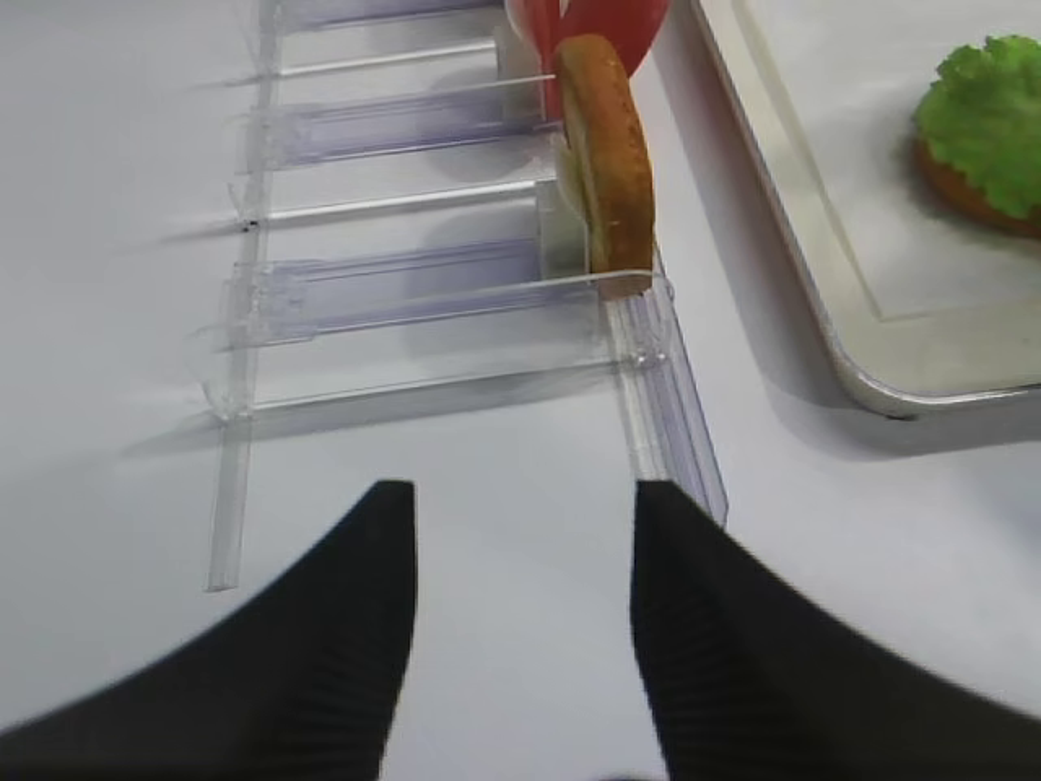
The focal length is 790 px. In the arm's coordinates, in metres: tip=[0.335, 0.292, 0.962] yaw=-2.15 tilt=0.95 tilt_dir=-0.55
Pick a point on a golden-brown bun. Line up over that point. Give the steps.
Golden-brown bun: at (962, 181)
Spot straight below the gripper: (542, 713)
Offset right in the picture ≈ 0.168 m
Offset up in the picture ≈ 0.182 m
Picture right, in the arm's axes = (cos(yaw), sin(yaw)) = (cos(-2.15), sin(-2.15)) = (-0.547, -0.837)
Picture up, in the arm's axes = (-sin(yaw), cos(yaw)) = (0.837, -0.547)
Move = offset right × picture right + offset up × picture up = 0.168 × (-0.547, -0.837) + 0.182 × (0.837, -0.547) = (0.060, -0.240) m
New position = tip + move = (0.335, 0.292) + (0.060, -0.240) = (0.395, 0.052) m
Length of the move = √(0.060² + (-0.240)²) = 0.247 m
Lined up before moving (within 0.02 m)? 0.247 ≥ 0.02, so no
